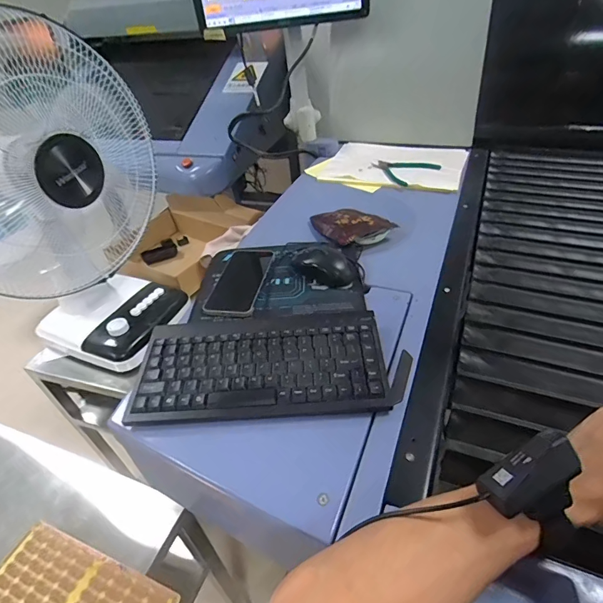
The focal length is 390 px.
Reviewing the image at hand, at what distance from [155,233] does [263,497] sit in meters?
1.101

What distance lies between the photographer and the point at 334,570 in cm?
27.3

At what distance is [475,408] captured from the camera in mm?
442

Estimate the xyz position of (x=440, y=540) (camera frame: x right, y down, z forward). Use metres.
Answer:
(0.101, 0.173, 0.285)

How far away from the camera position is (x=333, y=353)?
0.474 meters

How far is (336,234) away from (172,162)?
1026mm

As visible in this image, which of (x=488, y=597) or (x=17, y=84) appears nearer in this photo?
(x=488, y=597)

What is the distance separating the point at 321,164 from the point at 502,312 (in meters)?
0.603

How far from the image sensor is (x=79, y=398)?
1.073 metres

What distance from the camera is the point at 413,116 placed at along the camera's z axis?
109.0cm

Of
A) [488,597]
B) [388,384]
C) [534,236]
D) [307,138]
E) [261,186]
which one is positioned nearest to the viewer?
[488,597]

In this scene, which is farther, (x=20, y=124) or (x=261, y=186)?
(x=261, y=186)

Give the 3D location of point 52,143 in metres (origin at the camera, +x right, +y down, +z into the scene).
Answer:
(-0.436, -0.277, 0.691)

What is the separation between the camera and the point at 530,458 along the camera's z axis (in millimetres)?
287

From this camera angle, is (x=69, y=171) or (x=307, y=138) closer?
(x=69, y=171)

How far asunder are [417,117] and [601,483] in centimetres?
102.1

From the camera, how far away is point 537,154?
918 mm

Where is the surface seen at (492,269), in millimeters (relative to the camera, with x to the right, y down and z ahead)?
(296, -49, 610)

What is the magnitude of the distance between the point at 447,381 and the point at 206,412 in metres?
0.275

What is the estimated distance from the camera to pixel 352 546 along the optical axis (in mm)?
286

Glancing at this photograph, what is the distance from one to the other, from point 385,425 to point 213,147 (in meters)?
1.329

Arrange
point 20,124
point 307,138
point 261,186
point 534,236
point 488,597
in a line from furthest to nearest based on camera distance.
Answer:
point 261,186
point 307,138
point 20,124
point 534,236
point 488,597

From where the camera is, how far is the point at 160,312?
0.942 m
